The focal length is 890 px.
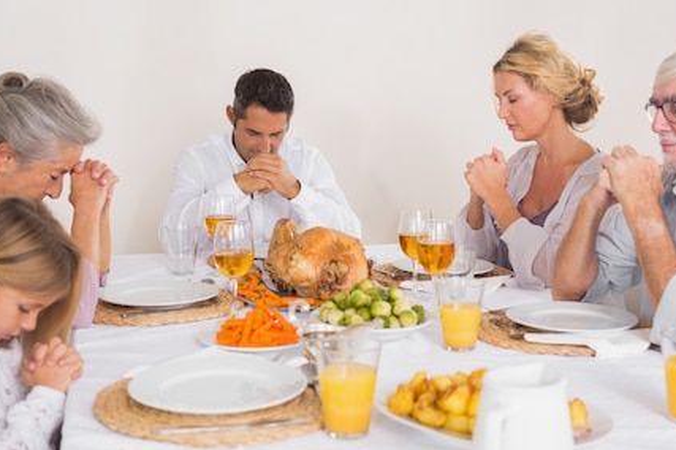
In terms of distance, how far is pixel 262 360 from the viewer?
142 cm

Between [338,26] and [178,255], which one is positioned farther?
[338,26]

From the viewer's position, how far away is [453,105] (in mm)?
3926

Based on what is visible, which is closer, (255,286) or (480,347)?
(480,347)

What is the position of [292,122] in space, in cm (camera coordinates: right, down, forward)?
(-19, -43, 373)

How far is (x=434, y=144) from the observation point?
393 centimetres

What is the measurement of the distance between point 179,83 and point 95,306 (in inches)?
74.3

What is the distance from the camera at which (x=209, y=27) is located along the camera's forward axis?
3.59 m

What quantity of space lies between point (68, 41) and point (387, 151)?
1364 mm

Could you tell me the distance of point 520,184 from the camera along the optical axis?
2.79 meters

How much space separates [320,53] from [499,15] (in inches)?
33.2

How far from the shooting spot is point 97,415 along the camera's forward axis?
1.24 meters

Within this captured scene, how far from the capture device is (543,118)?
2696mm

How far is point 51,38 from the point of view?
136 inches

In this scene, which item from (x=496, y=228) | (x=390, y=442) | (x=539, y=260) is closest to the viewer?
(x=390, y=442)

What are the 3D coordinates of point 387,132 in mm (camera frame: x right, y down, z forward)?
(213, -401, 3863)

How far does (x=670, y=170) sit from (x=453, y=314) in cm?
84

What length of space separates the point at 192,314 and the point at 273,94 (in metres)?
1.25

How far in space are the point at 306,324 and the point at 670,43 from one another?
3169 mm

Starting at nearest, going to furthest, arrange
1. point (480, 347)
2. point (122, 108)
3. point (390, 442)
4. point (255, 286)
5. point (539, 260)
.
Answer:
point (390, 442) < point (480, 347) < point (255, 286) < point (539, 260) < point (122, 108)

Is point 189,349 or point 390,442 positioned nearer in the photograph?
point 390,442

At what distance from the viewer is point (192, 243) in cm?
215

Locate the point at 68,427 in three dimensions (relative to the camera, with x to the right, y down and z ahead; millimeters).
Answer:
(-360, 270, 1226)
